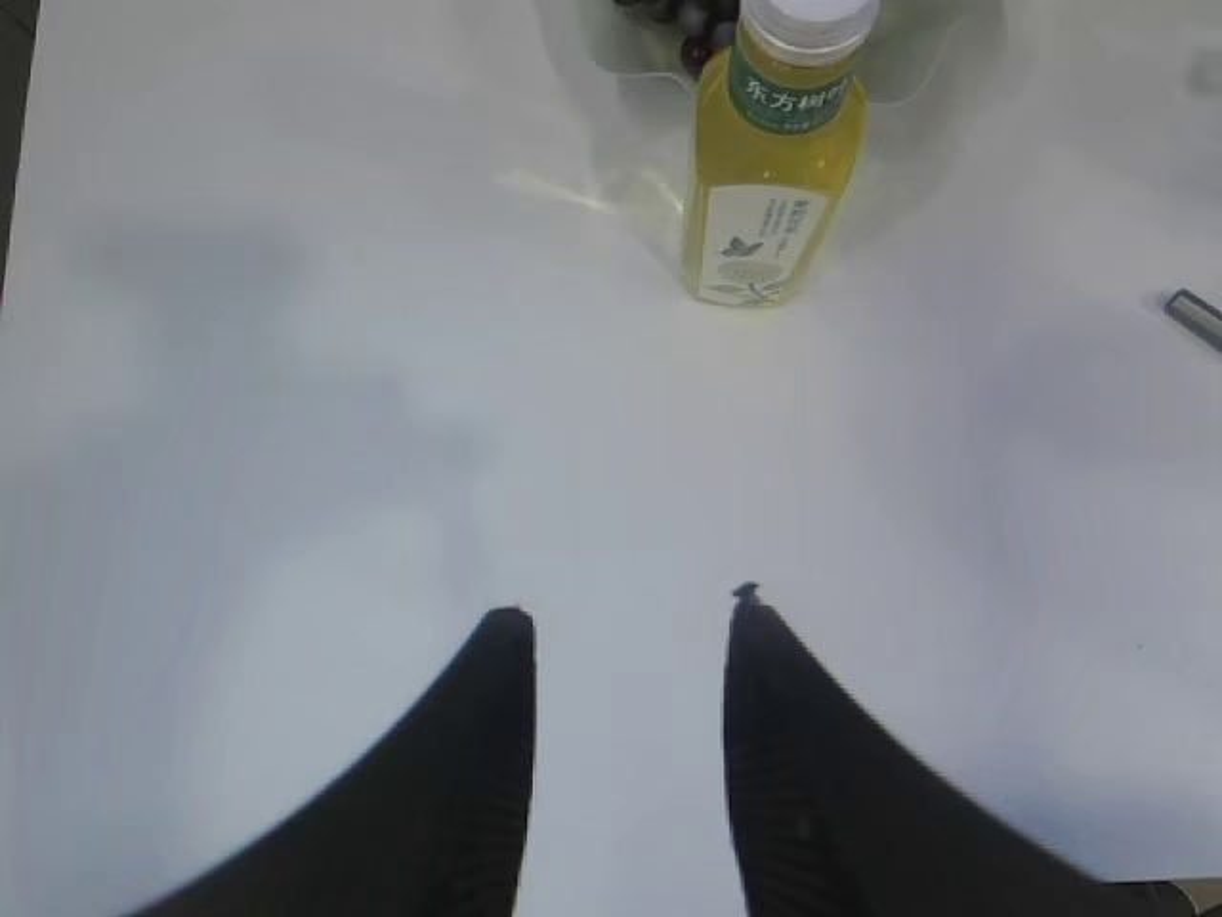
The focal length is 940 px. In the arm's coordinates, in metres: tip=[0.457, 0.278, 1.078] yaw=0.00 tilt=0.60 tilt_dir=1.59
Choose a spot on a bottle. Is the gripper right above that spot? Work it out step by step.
Bottle: at (778, 96)
Where the gripper would land: (626, 656)
Offset right in the image ≈ 0.047 m
Offset up in the image ≈ 0.178 m
Image right, in the arm's axes = (cos(yaw), sin(yaw)) = (cos(0.00), sin(0.00)) = (1.000, 0.000)
Image up, in the arm's axes = (-sin(yaw), cos(yaw)) = (0.000, 1.000)
Move = offset right × image right + offset up × image up = 0.047 × (1.000, 0.000) + 0.178 × (0.000, 1.000) = (0.047, 0.178) m
New position = tip + move = (0.457, 0.278) + (0.047, 0.178) = (0.504, 0.456) m
Distance to move = √(0.047² + 0.178²) = 0.184 m
Lined up (within 0.02 m)? 0.184 ≥ 0.02, so no
